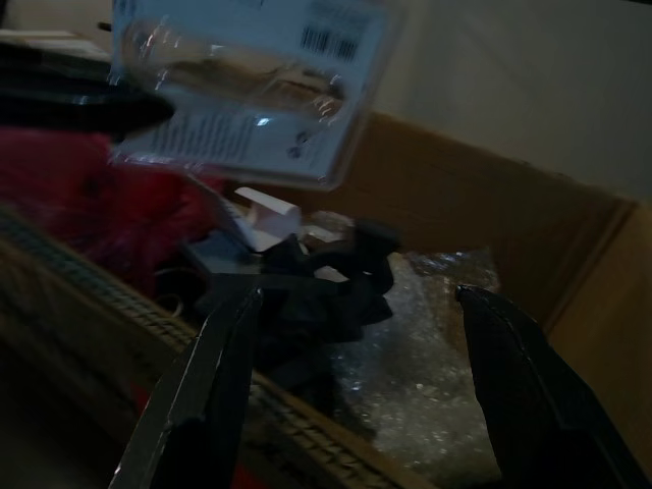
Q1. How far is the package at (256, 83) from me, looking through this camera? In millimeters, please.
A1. Roughly 192 mm.

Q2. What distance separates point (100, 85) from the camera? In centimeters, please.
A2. Maybe 16.5 cm.

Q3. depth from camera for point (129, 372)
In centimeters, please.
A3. I'd say 16.7 cm.

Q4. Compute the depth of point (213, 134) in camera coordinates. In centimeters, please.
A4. I'd say 19.7 cm.

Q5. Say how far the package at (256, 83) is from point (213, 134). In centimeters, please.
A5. Roughly 3.2 cm.

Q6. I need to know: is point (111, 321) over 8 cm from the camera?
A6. Yes.

